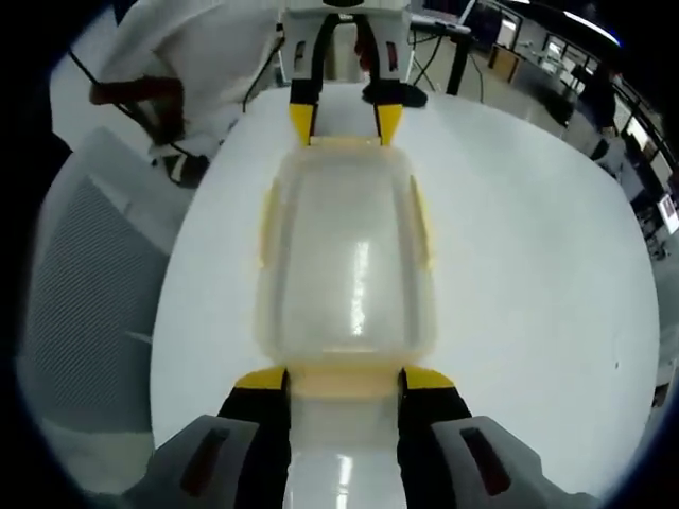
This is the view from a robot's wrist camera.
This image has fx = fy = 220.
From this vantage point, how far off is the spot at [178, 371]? Approximately 13.8 centimeters.
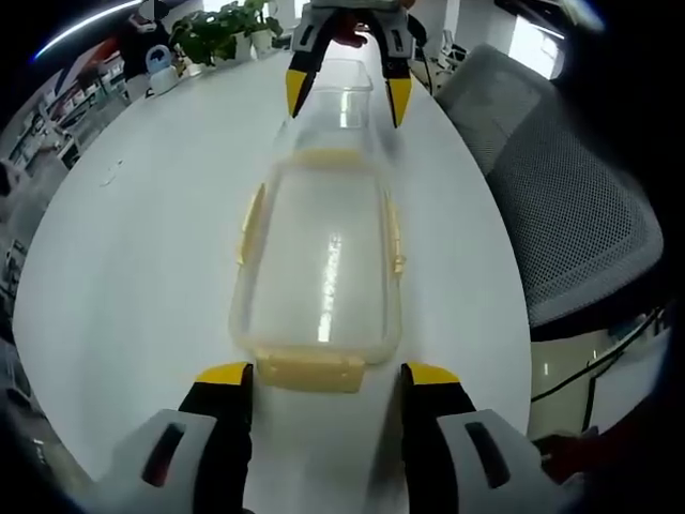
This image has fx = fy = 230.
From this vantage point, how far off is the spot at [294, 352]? Approximately 13.0 centimeters.
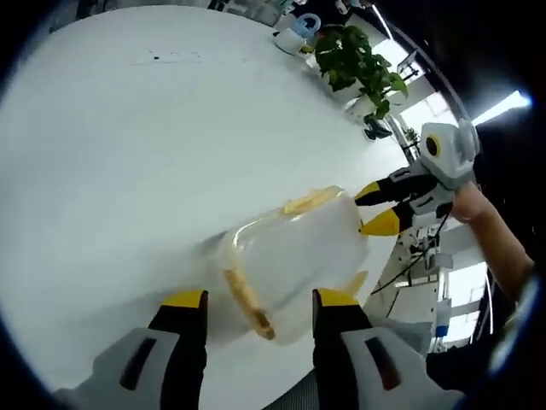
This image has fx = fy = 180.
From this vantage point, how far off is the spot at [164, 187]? Approximately 16.5 centimeters.
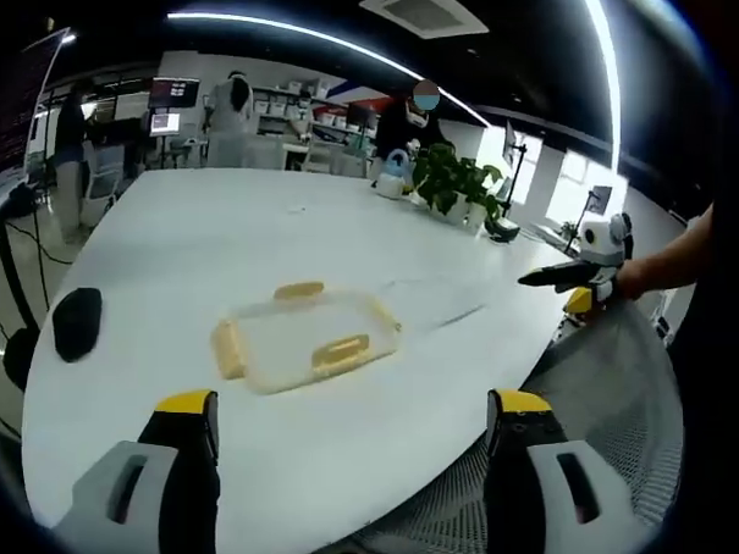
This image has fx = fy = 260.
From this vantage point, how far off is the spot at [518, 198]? Approximately 484.2 centimeters.
